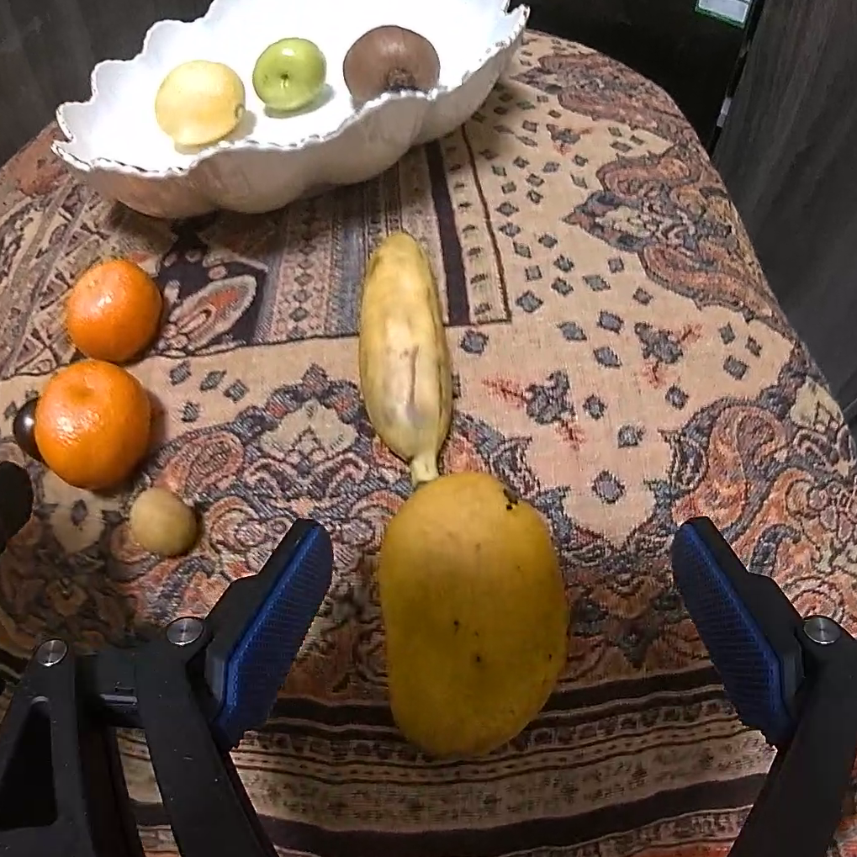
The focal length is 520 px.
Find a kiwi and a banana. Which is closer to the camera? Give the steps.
Kiwi: at (393, 59), depth: about 23.8 cm
Banana: at (402, 340), depth: about 16.6 cm
Depths: 16.6 < 23.8
Closer to the camera: banana
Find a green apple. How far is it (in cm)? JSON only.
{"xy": [290, 71], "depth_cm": 24.7}
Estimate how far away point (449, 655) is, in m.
0.110
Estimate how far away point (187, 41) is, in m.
0.271
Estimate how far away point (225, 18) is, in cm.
28.4
